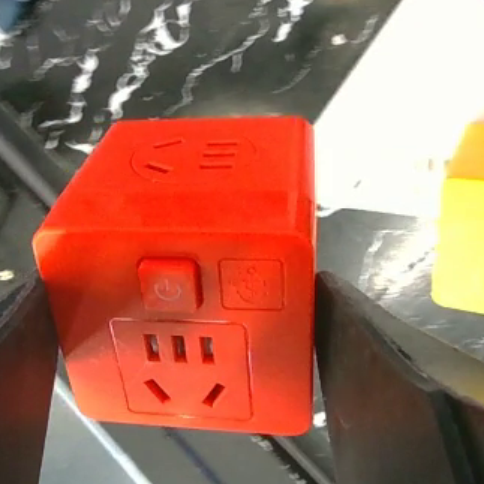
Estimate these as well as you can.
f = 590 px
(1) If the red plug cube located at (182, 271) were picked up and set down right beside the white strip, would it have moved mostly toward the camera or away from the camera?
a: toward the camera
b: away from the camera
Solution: b
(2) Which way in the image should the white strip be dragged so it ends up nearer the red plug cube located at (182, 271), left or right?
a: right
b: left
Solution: b
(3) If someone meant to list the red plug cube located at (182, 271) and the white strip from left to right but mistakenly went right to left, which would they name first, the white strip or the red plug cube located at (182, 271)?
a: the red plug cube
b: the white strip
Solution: b
